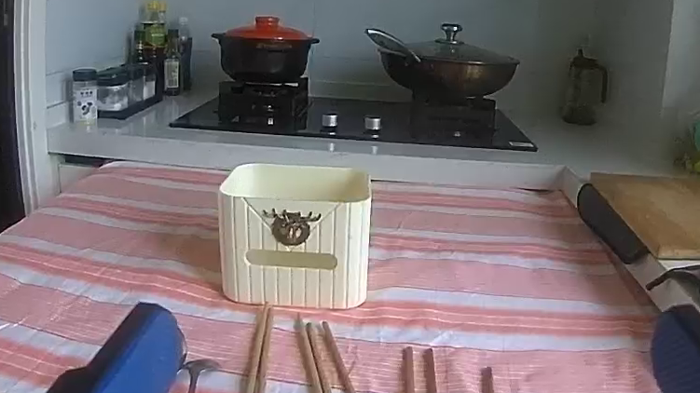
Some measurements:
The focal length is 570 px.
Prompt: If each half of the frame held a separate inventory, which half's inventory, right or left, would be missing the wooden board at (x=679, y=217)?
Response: left

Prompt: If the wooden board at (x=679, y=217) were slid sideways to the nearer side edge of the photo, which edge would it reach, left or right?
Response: right

